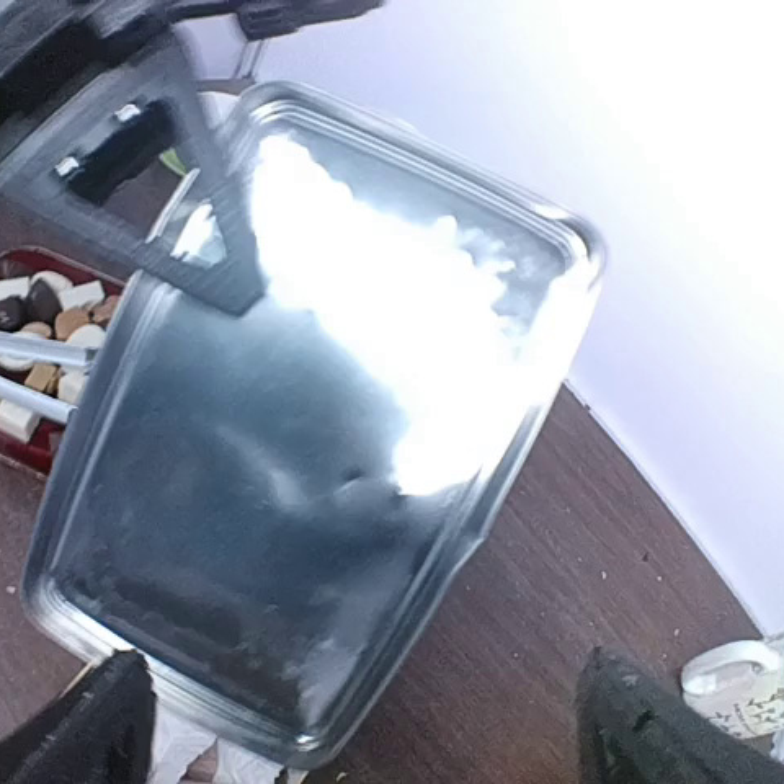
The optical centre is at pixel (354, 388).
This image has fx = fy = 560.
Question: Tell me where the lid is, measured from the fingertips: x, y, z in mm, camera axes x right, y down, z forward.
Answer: [-24, -28, 67]

